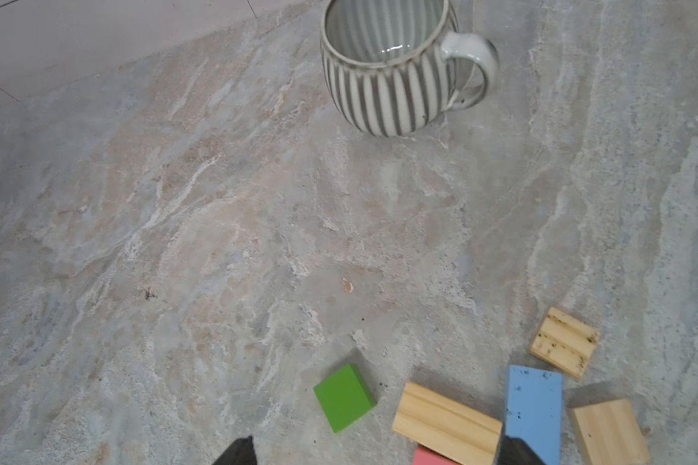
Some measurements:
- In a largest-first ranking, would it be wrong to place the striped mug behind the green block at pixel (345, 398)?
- yes
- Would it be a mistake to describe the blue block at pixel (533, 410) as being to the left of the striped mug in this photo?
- yes
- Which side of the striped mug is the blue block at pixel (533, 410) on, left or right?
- right
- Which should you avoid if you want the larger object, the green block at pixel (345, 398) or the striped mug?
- the green block
